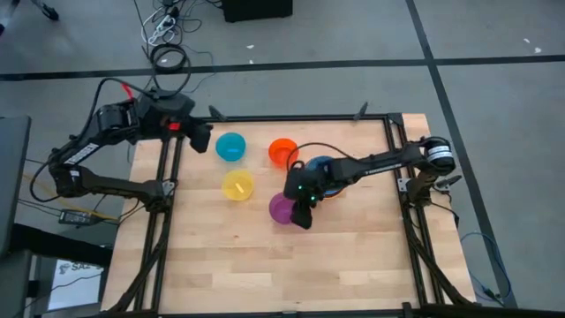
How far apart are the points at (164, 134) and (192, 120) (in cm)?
11.8
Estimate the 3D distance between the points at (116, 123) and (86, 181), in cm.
26.4
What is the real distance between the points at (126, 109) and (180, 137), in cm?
13.6
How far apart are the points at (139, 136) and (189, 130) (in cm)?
11.8
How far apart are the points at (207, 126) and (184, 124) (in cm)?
7.2
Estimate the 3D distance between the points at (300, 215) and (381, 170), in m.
0.255
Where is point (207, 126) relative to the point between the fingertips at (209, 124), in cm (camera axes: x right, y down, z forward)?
0.5, 0.9, -3.8
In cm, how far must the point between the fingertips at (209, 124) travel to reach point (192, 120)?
4.9
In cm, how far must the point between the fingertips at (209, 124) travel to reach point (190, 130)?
9.5
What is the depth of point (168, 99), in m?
0.596
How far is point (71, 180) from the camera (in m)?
0.662
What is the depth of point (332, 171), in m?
0.734
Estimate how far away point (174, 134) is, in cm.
68.3
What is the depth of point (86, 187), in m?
0.716
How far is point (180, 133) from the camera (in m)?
0.695
